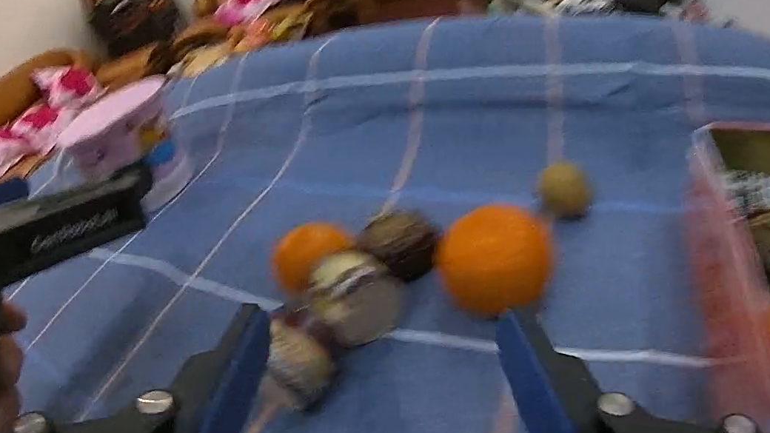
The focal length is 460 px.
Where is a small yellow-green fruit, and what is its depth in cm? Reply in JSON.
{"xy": [562, 187], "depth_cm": 20.9}
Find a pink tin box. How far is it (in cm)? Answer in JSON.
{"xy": [739, 276], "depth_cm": 11.5}
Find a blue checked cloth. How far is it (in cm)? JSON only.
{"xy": [412, 143], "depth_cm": 28.8}
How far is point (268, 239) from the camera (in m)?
0.255
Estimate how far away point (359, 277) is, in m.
0.175
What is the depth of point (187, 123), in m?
0.404
